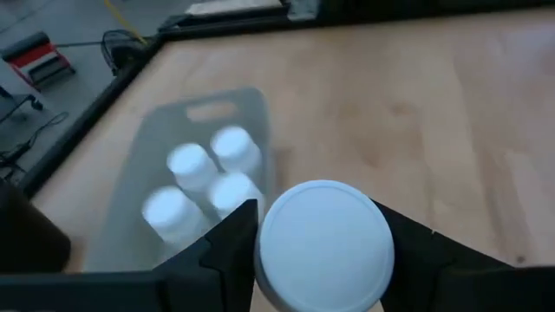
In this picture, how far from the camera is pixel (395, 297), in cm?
7.7 cm
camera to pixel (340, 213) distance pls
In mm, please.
74 mm
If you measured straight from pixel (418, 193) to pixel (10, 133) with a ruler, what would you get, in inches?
118.0 in
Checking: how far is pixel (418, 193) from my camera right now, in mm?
263 mm
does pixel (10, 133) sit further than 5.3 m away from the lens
No
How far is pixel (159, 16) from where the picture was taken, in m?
2.780 m
